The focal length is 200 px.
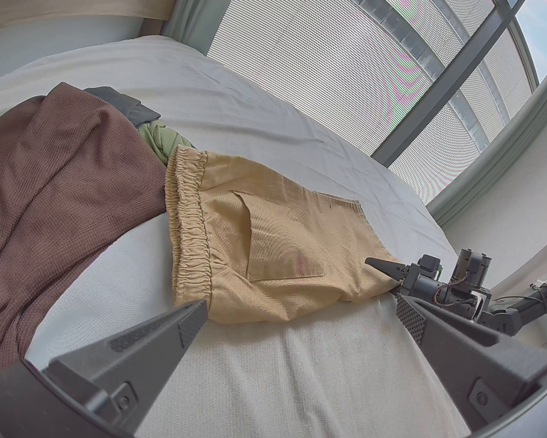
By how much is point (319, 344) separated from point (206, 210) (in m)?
0.211

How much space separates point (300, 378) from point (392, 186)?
105.9cm

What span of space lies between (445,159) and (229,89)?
1672 millimetres

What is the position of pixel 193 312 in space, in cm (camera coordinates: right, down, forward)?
(-3.7, 4.3, 8.8)

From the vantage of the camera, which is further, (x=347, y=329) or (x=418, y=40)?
(x=418, y=40)

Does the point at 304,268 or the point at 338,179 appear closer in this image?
the point at 304,268

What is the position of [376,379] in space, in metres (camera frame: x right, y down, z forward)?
(0.138, 0.236, 0.229)

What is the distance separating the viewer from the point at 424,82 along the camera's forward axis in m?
0.963

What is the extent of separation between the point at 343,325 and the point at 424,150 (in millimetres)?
1553

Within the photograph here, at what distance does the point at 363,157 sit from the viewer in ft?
3.491

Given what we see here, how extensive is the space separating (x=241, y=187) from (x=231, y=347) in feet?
0.605

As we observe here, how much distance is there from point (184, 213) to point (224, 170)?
0.072m

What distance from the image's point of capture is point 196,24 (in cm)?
71.1

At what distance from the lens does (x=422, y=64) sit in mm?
873

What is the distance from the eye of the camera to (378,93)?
3.435 feet

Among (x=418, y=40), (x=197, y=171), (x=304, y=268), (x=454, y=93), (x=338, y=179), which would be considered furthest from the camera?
(x=454, y=93)

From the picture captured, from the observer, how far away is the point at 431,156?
1254 mm

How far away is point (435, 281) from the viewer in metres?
0.279

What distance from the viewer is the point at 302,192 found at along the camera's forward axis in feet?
1.195

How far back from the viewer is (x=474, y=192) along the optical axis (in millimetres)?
1298

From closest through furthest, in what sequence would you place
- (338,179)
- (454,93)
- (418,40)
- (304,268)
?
(304,268), (338,179), (418,40), (454,93)

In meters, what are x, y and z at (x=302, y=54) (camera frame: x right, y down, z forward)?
(0.138, -0.894, 0.900)

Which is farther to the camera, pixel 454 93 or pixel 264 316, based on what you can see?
pixel 454 93
